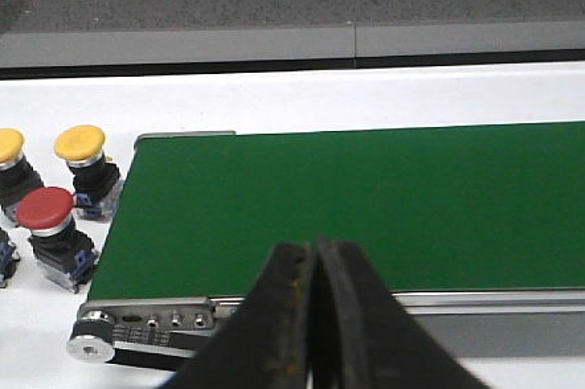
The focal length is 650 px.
grip width for the red button @ (46,205): 37 mm.
estimated depth of the red button @ (46,205): 447 mm.
depth reading for the long glossy green conveyor belt: 432 mm.
